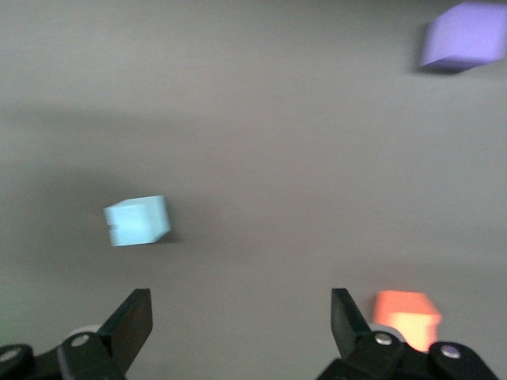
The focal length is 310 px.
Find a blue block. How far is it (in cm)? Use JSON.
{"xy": [138, 221], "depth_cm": 45.1}
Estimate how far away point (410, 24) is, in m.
0.414
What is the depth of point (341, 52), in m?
0.430
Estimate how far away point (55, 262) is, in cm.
55.1
